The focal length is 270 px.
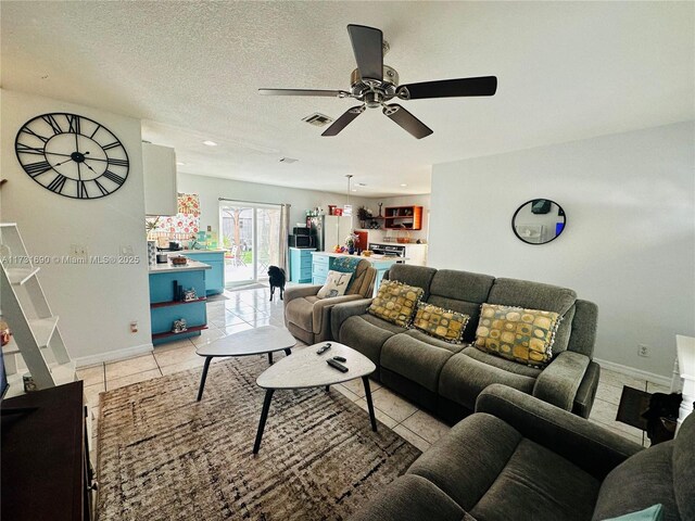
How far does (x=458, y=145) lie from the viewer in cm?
337

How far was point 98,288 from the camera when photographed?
2.70 meters

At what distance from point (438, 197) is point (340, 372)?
3.40 metres

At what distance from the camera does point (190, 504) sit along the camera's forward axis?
1.39 meters

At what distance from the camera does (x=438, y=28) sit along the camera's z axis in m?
1.45

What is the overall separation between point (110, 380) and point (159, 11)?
9.31ft

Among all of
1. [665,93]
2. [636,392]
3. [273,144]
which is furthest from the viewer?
[273,144]

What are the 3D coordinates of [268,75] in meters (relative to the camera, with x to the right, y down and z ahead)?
(-0.56, -1.32, 1.93)

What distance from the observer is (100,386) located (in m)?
2.34

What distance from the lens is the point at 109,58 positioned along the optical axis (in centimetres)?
177

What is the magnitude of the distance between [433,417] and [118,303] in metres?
3.23

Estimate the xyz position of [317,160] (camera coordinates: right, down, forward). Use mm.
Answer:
(-470, -1581, 4262)

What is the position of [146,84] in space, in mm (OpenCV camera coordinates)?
(-1542, -1351, 2072)

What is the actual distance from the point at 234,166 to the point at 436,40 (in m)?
4.10

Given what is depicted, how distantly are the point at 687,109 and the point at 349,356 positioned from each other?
3466 millimetres

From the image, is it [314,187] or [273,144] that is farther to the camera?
[314,187]

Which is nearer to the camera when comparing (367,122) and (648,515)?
(648,515)

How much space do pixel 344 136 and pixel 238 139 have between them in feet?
4.36

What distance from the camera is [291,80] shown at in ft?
6.59

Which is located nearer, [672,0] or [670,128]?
[672,0]

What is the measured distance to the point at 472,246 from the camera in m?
3.94

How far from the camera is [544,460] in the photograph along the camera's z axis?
3.86 feet

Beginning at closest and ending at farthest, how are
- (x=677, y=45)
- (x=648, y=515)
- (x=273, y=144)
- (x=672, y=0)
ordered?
1. (x=648, y=515)
2. (x=672, y=0)
3. (x=677, y=45)
4. (x=273, y=144)
